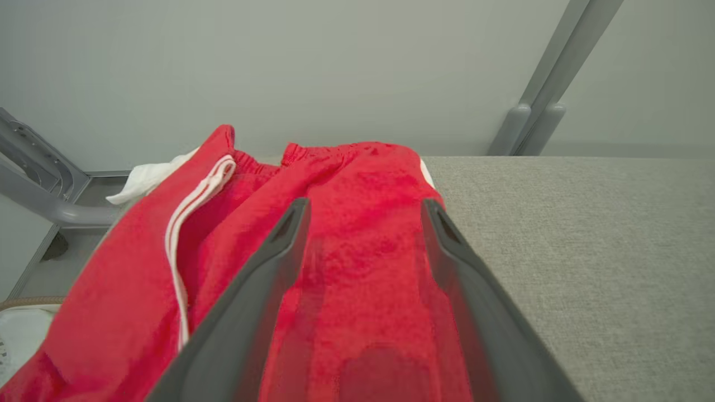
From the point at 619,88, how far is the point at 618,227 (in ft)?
1.348

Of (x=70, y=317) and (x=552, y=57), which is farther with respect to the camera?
(x=552, y=57)

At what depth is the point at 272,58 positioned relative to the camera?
41.6 cm

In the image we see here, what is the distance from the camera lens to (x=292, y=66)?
1.399 feet

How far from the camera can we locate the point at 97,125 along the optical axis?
1.719 feet

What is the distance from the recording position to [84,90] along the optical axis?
1.500 feet

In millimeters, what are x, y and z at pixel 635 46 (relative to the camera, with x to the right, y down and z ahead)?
(426, -222, 391)

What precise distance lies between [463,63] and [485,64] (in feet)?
0.114

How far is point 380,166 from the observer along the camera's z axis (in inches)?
5.97

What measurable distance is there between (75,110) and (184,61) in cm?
28.2

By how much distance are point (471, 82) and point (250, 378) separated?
1.617 feet

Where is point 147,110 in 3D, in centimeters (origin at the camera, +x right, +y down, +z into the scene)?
(-39.2, -15.1, 49.3)

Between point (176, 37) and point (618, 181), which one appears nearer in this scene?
point (618, 181)

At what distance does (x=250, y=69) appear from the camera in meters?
0.432

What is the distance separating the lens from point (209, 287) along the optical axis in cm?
11.9

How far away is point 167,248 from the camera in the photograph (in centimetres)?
12.2

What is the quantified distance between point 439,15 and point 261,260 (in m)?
0.414

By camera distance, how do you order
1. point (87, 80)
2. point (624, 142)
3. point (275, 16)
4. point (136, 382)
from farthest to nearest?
point (624, 142) → point (87, 80) → point (275, 16) → point (136, 382)

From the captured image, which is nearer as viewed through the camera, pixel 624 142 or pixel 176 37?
pixel 176 37

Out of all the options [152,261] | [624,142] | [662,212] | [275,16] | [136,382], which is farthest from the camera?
[624,142]

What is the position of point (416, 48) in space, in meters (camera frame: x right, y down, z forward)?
(0.089, -0.214, 0.403)

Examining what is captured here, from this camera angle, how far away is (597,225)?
201mm
